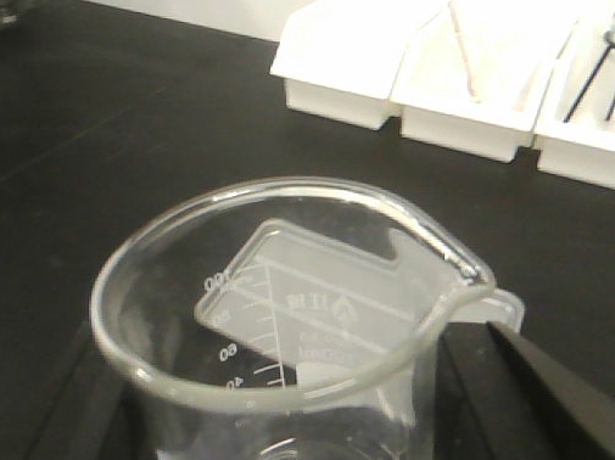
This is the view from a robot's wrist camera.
Who is nearer to the camera, point (x=469, y=96) or point (x=242, y=303)? The closer one is point (x=242, y=303).
Tell me whether point (x=508, y=116) is closer to the camera than point (x=83, y=271). Reply YES or NO. NO.
Determine the additional camera distance of point (x=353, y=34) over point (x=537, y=170). About 196 millimetres further away.
depth of point (x=29, y=139) Depth: 702 millimetres.
I'm wondering how far point (x=537, y=170) is from point (x=83, y=271). It comes to 485 millimetres.
